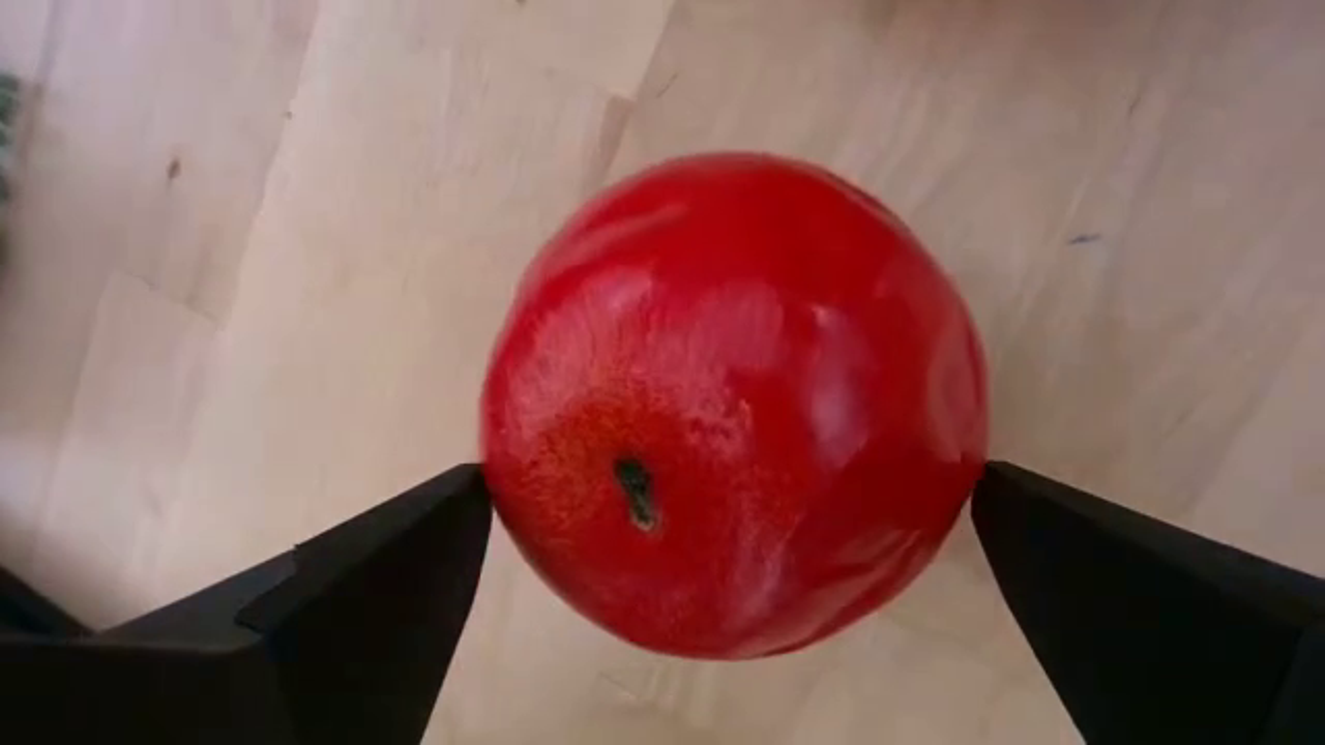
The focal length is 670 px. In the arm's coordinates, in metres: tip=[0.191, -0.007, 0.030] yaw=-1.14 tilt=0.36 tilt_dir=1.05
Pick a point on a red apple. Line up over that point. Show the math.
Red apple: at (729, 404)
Where the gripper would land: (729, 495)
Error right in the image ~ 0.003 m
Error up in the image ~ 0.017 m
Image right, in the arm's axes = (cos(yaw), sin(yaw)) = (cos(-1.14), sin(-1.14)) = (0.418, -0.909)
Image up, in the arm's axes = (-sin(yaw), cos(yaw)) = (0.909, 0.418)
Move = error right * image right + error up * image up = 0.003 * (0.418, -0.909) + 0.017 * (0.909, 0.418) = (0.017, 0.004) m
Goal = tip + move = (0.191, -0.007) + (0.017, 0.004) = (0.208, -0.003) m
Distance to move = sqrt(0.017**2 + 0.004**2) = 0.017 m
Already lined up (within 0.02 m)? 0.017 < 0.02, so yes
